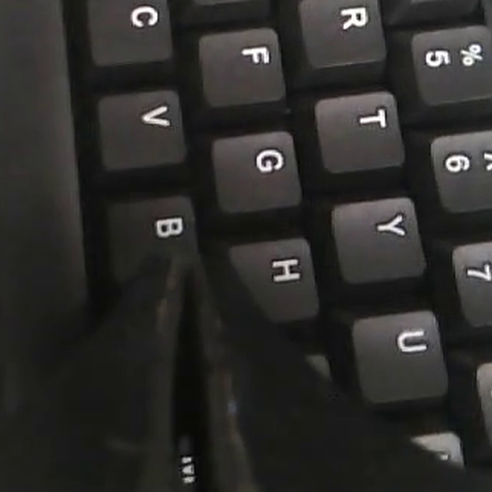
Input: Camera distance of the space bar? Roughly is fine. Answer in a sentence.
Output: From the lens, the space bar is about 13 centimeters away.
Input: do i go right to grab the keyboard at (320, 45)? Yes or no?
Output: yes
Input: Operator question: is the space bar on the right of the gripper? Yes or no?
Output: no
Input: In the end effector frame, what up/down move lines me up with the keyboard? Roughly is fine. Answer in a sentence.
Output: According to the wrist camera, the keyboard sits relative to the claw's center line at 4 centimeters up.
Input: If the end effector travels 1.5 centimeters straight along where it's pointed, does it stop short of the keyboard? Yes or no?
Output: yes
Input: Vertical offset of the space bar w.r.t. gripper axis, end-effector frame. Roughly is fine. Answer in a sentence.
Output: The up/down move of the end effector in its own frame that lines it up with the space bar is 2 centimeters up.
